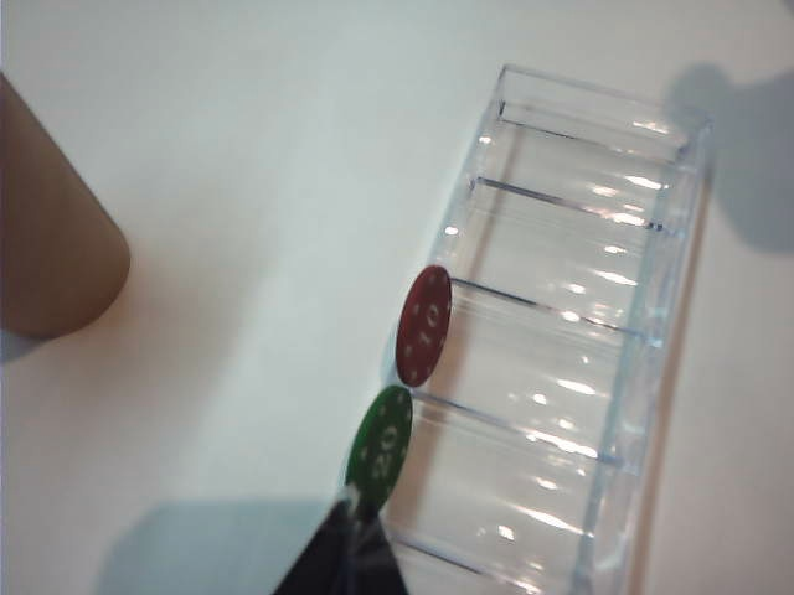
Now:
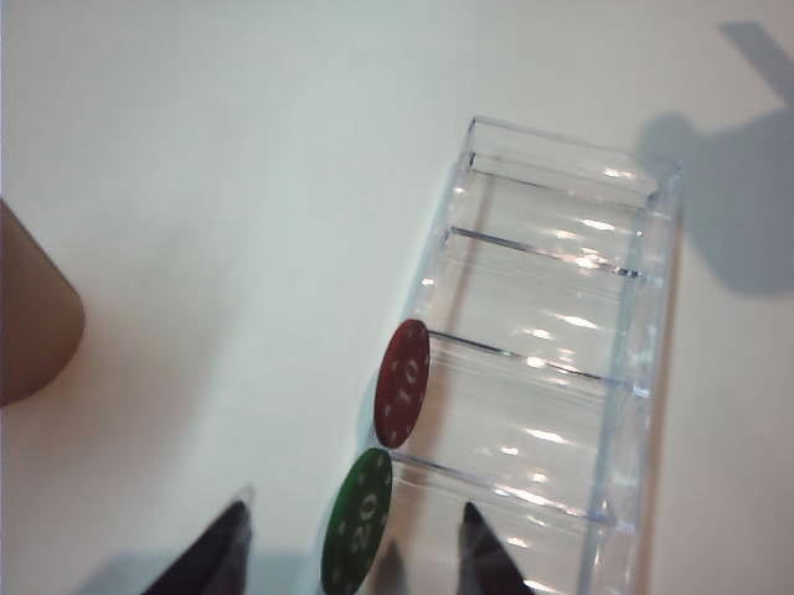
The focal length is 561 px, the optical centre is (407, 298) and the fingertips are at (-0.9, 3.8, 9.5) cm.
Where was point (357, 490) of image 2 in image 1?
[378, 421]
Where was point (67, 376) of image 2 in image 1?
[113, 312]
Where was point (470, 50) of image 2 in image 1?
out of view
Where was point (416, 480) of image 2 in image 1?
[435, 418]
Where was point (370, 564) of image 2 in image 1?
[390, 490]
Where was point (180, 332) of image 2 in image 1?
[217, 274]
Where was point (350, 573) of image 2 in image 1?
[371, 495]
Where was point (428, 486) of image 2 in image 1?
[447, 424]
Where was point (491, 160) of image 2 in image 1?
[521, 110]
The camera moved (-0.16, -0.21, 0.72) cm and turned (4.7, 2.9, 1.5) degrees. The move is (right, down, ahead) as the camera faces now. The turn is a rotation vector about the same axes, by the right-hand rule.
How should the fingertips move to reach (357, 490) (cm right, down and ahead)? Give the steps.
Match in image 1: (378, 421)
Lens distortion: small
With the camera's turn undone = (378, 421) rotated by (-4.7, -2.9, -1.5) degrees = (352, 472)
Shift in y = 472 - 490 = -18 px
Pixels from centre = 472 - 298 = 174 px
Depth = (focal length * move down - pixels from centre * move ahead) / shift = (561 * (-0.21) - 174 * 0.72) / (-18) = (-117.81 - 125.28) / (-18) = -243.09 / (-18) = 13.5 cm
Right of the camera = (x - centre x) * depth / focal length = (357 - 407) * 13.5 / 561 = -1.2 cm
Down from the camera = (y - centre y) * depth / focal length = (490 - 298) * 13.5 / 561 = 4.6 cm
Offset = (right, down, depth) - fingertips = (-1.2, 4.6, 13.5) - (-0.9, 3.8, 9.5) = (-0.3, 0.8, 4.0) cm
Would closing now pinch that exact spot? no
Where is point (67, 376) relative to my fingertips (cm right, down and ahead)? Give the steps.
Match in image 1: (113, 312)
Lens distortion: small
With the camera's turn undone = (113, 312) rotated by (-4.7, -2.9, -1.5) degrees = (75, 368)
Shift in x = 75 - 67 = 8 px, too small to triangulate
Depth ≈ 18.9 cm
Right of the camera ≈ -11.3 cm
Down from the camera ≈ 2.6 cm
Offset = (right, down, depth) - fingertips = (-11.3, 2.6, 18.9) - (-0.9, 3.8, 9.5) = (-10.4, -1.2, 9.4) cm
Would closing now pinch that exact spot? no
